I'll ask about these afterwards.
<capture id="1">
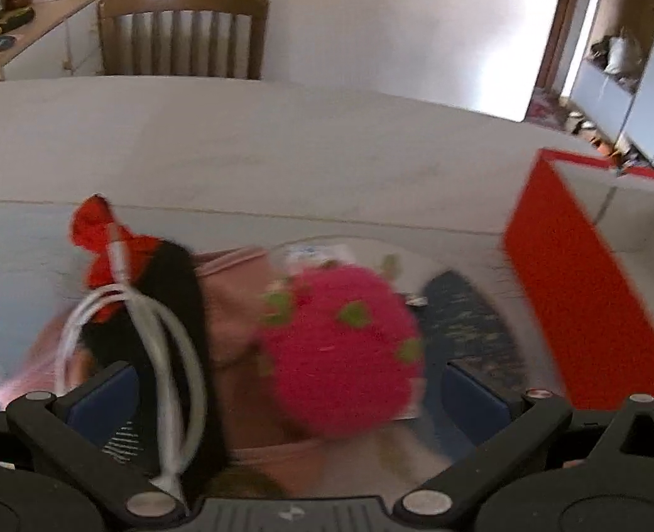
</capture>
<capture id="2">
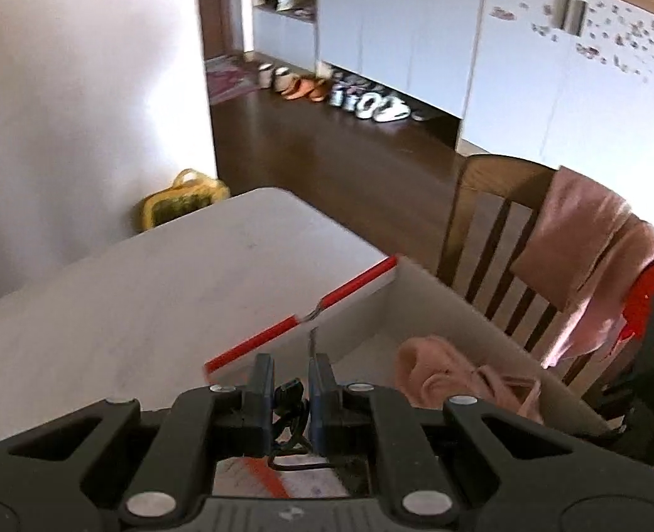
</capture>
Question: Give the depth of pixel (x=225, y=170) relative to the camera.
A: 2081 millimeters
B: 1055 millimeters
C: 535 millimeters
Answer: A

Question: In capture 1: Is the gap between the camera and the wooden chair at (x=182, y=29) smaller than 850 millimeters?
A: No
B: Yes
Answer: A

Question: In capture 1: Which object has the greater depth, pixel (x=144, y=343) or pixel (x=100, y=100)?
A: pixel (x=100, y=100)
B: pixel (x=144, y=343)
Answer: A

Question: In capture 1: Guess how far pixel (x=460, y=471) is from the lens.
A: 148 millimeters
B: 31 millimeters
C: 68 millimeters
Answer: C

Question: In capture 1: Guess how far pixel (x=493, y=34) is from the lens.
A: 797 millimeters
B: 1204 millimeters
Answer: B

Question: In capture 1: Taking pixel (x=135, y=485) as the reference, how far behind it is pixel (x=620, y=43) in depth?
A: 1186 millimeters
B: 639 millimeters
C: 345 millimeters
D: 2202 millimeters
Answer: D

